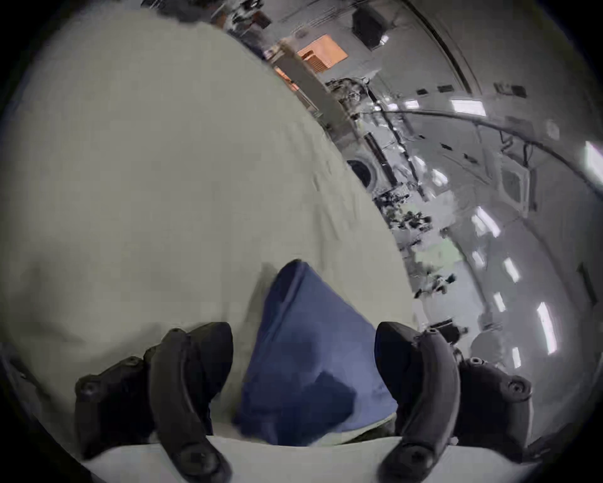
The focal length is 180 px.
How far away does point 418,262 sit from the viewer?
4133mm

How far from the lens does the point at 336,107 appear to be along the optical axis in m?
0.950

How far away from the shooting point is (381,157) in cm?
138.9

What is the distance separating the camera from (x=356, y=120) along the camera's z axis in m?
1.065

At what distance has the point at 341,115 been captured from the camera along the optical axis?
1.021 m

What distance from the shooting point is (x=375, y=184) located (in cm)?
154.9

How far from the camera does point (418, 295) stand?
3532 mm
